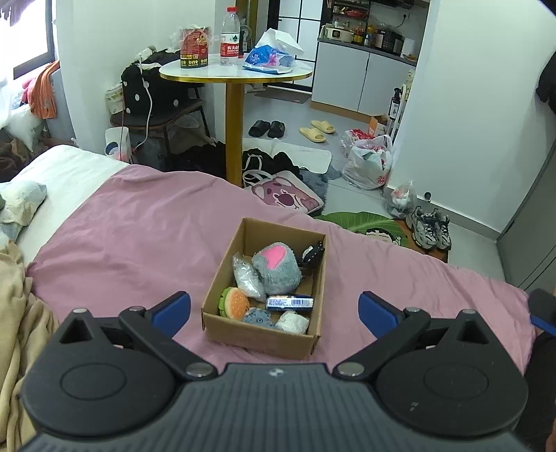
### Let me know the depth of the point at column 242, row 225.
~445 mm

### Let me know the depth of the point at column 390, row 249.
~532 mm

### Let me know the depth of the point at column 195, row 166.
~1240 mm

